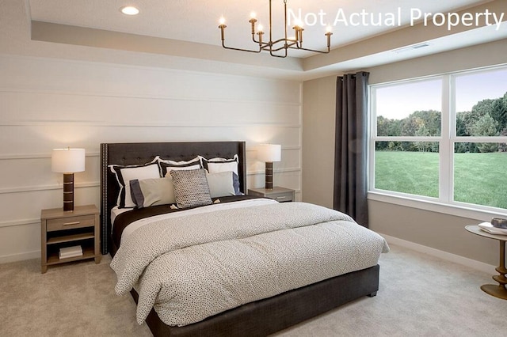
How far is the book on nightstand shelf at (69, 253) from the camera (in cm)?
370.7
